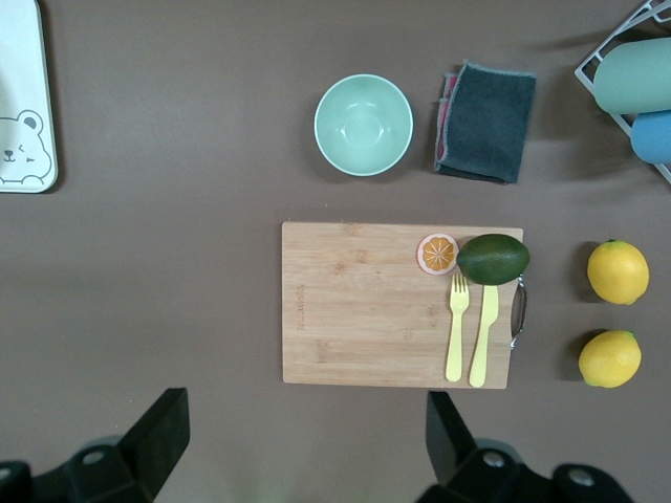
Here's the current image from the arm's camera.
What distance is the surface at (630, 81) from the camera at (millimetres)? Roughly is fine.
448 mm

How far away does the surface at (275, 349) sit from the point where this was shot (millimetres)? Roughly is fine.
605 mm

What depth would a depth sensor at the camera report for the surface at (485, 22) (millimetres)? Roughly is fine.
517 mm

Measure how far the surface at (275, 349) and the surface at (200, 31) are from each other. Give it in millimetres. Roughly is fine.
450 mm

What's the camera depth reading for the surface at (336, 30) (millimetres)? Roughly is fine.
525 mm

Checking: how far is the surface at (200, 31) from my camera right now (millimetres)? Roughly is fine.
530 mm

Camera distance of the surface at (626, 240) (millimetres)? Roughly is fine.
560 mm

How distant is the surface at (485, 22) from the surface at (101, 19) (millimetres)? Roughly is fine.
503 mm

